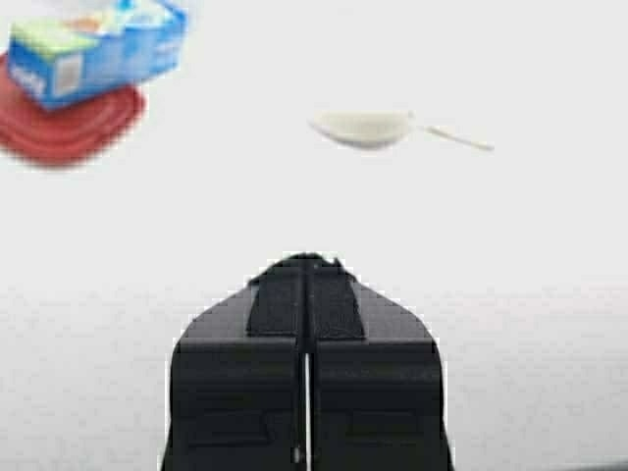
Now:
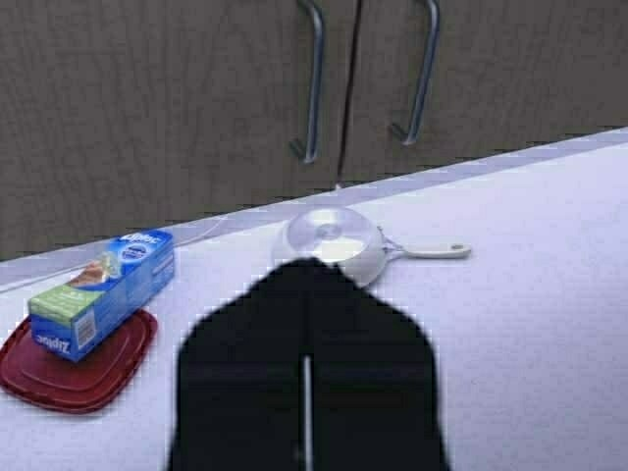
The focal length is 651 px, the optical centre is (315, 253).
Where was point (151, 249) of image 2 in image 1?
[159, 23]
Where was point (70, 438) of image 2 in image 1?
[21, 183]
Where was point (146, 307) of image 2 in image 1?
[139, 86]
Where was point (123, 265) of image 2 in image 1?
[125, 27]
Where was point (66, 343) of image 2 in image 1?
[42, 83]
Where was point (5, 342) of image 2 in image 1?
out of view
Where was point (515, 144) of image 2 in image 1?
out of view
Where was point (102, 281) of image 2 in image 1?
[99, 32]
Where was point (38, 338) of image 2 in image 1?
[13, 70]
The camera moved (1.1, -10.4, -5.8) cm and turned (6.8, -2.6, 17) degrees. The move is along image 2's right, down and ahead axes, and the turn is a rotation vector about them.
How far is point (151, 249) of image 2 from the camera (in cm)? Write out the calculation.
Same point in image 1: (159, 23)
Lens distortion: small
Without the rotation = (159, 23) rotated by (-6.8, 2.6, -17) degrees = (147, 156)
Parallax in y = 156 − 249 = -93 px
Pixels from centre = 156 − 253 = -97 px
Depth = (focal length × move down − pixels from centre × move ahead) / parallax = (651 × (-10.4) − (-97) × (-5.8)) / (-93) = (-6770.4 − 562.6) / (-93) = -7333 / (-93) = 78.8 cm
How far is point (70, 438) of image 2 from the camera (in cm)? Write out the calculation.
Same point in image 1: (21, 183)
Lens distortion: small
Without the rotation = (21, 183) rotated by (-6.8, 2.6, -17) degrees = (59, 343)
Parallax in y = 343 − 438 = -95 px
Pixels from centre = 343 − 253 = 90 px
Depth = (focal length × move down − pixels from centre × move ahead) / parallax = (651 × (-10.4) − 90 × (-5.8)) / (-95) = (-6770.4 − (-522)) / (-95) = -6248.4 / (-95) = 65.8 cm
